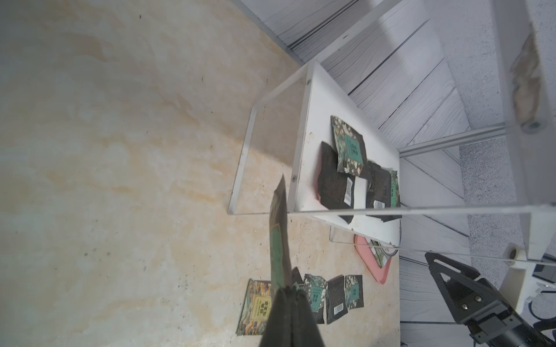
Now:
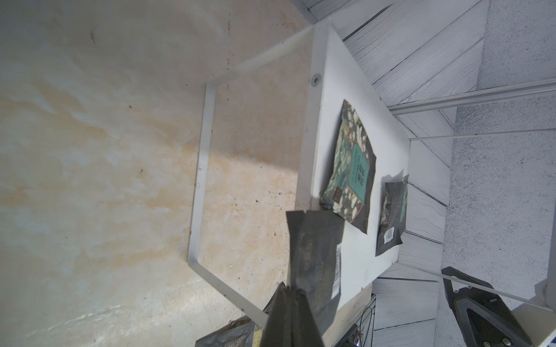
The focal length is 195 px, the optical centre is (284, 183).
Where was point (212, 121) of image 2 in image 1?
[252, 128]
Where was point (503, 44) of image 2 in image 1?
[474, 90]
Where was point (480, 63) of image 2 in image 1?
[463, 106]
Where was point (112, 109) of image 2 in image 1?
[204, 112]
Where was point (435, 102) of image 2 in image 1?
[437, 143]
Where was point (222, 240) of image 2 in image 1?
[252, 208]
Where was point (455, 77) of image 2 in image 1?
[446, 119]
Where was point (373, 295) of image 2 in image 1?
[403, 344]
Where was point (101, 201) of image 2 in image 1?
[190, 156]
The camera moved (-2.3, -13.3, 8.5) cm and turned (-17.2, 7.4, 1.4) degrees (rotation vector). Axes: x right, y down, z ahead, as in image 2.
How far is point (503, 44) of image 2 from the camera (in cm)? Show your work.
In image 1: (474, 90)
Lens distortion: small, but non-square pixels can throw off triangulation
Estimated depth ≈ 43.2 cm
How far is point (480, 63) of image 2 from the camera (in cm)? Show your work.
In image 1: (463, 106)
Lens distortion: small, but non-square pixels can throw off triangulation
Estimated depth ≈ 49.7 cm
